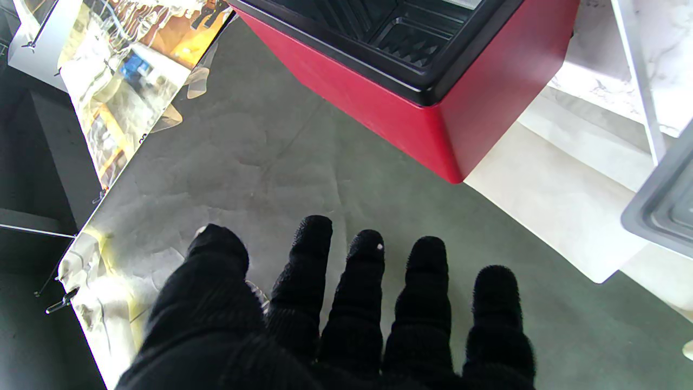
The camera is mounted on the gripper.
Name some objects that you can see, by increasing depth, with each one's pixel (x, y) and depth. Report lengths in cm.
gray plastic tray: [661, 213], 19.4 cm
red box: [449, 136], 24.8 cm

